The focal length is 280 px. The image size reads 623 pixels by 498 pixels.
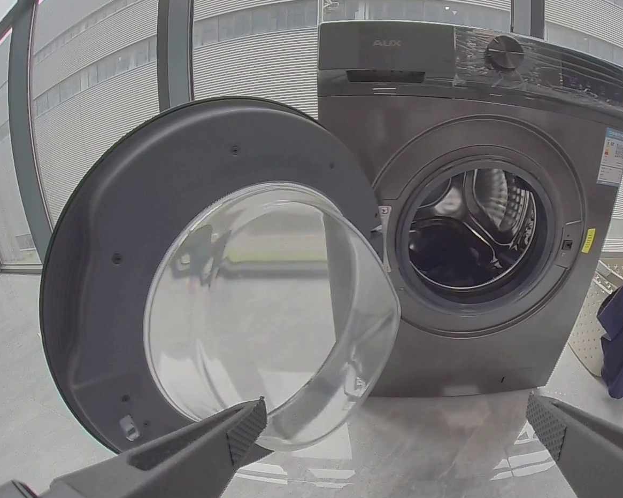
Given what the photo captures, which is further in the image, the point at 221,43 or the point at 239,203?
the point at 221,43

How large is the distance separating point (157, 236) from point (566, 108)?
582 millimetres

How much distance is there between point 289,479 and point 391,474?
0.228 metres

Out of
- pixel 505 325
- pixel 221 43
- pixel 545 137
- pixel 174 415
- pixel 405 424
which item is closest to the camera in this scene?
pixel 174 415

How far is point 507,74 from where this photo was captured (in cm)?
31.6

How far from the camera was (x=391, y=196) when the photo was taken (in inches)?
18.22

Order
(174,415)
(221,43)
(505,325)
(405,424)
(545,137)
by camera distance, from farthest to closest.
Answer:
(221,43), (405,424), (505,325), (545,137), (174,415)

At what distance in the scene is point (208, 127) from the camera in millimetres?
224

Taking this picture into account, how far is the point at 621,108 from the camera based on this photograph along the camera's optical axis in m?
0.257

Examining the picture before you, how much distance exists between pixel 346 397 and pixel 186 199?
0.977 feet

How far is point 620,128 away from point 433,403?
0.781 meters

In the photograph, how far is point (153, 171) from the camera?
0.204m

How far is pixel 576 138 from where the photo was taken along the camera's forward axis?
318mm

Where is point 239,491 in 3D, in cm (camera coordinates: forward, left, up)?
(50.1, 19.5, -52.6)

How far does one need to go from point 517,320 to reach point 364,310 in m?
0.395

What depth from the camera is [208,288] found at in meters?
0.259

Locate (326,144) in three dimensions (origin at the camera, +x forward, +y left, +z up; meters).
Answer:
(0.317, -0.014, 0.122)

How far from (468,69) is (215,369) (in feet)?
1.702

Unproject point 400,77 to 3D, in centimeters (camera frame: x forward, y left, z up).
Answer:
(37.2, -12.2, 26.6)

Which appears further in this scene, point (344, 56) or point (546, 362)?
point (546, 362)

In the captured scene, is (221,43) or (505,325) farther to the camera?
(221,43)

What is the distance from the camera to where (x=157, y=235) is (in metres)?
0.218

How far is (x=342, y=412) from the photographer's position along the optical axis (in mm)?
319
